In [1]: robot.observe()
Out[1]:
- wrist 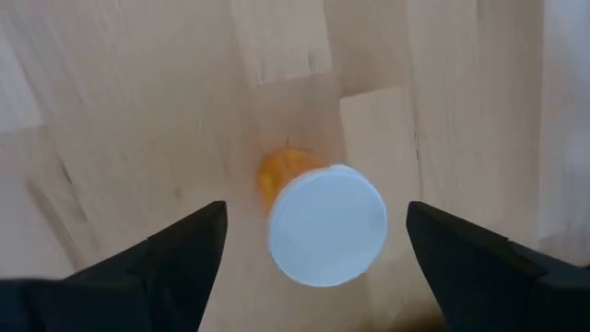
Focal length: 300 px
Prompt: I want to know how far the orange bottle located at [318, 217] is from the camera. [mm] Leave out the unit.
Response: 101

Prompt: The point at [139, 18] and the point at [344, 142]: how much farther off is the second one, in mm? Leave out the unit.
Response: 34

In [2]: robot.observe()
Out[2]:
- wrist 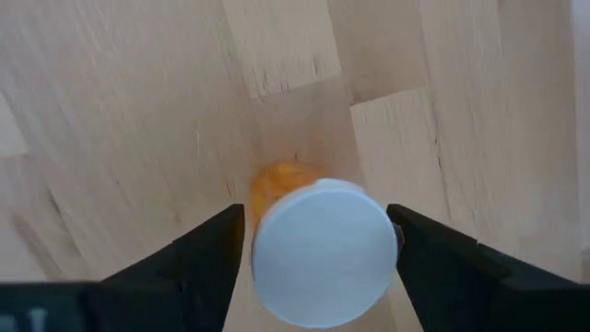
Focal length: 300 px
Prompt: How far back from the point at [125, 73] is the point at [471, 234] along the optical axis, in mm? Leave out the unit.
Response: 47

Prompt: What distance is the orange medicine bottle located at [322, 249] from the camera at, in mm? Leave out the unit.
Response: 82

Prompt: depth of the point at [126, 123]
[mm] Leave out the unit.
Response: 130

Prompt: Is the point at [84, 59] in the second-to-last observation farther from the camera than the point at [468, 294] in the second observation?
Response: Yes

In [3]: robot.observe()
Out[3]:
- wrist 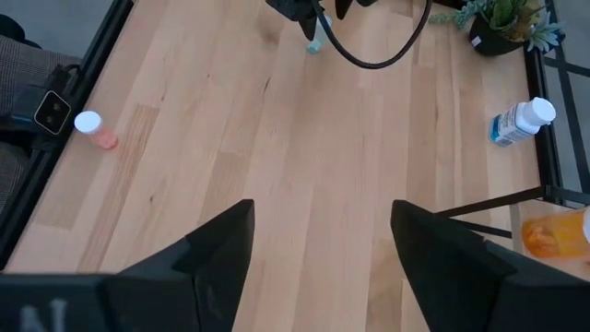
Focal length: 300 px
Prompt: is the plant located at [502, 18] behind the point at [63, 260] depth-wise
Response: Yes

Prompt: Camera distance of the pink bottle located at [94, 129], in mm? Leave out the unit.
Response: 335

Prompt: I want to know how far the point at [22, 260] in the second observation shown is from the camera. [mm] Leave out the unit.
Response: 133

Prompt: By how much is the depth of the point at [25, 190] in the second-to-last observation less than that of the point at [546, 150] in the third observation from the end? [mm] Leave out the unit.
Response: 72

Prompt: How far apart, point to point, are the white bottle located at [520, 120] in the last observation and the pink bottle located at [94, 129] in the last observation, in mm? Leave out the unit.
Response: 590

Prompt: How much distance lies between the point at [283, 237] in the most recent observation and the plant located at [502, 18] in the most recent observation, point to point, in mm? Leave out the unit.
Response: 512

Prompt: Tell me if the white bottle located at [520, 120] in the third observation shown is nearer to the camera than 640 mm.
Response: Yes

